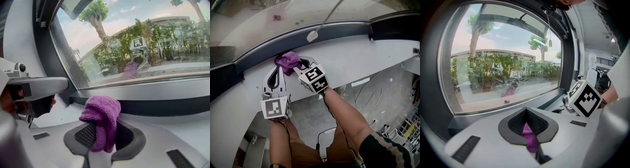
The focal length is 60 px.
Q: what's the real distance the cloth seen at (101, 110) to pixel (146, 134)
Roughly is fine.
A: Around 11 cm.
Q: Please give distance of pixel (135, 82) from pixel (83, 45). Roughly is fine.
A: Somewhere around 25 cm.
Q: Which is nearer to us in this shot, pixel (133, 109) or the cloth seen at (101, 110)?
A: It's the cloth seen at (101, 110).
